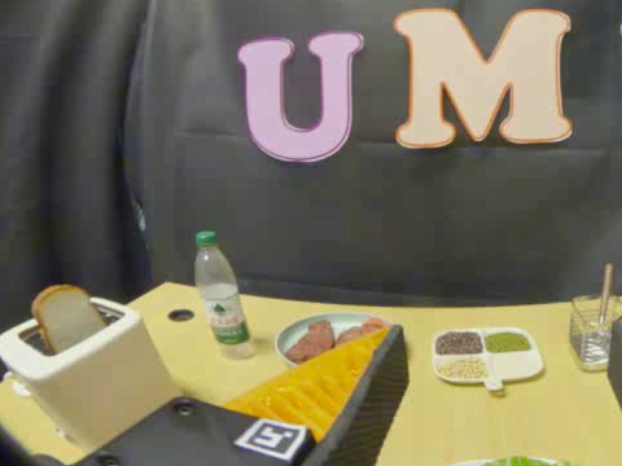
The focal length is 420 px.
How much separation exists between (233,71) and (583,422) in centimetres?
106.1

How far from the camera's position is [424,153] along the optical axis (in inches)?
33.82

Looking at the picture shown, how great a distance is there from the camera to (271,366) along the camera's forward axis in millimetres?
676

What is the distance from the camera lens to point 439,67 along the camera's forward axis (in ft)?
2.600

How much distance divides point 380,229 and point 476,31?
53.8 cm

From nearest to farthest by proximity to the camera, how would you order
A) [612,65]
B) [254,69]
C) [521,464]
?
[521,464] → [612,65] → [254,69]

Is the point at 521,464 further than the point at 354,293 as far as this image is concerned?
No

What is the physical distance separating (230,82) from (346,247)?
0.538 metres

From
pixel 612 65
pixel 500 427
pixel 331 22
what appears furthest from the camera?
pixel 331 22

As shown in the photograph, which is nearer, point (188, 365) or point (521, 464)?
point (521, 464)

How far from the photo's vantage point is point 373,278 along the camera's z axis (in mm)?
981

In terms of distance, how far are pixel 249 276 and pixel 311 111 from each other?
485mm

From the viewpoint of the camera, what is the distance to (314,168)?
965 millimetres

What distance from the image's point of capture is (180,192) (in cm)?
110.4

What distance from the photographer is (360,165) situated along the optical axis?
0.921 metres

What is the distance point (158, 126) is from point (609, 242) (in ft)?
3.809

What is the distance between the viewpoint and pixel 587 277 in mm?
783

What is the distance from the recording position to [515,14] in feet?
2.296

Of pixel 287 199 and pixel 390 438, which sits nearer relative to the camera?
pixel 390 438

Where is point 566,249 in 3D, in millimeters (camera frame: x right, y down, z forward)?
(538, 54, 792)

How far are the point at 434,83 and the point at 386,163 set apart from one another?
0.728 feet

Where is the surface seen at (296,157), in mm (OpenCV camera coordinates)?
(-38, -193, 976)

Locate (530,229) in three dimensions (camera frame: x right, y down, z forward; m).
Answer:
(0.460, 0.000, 0.814)
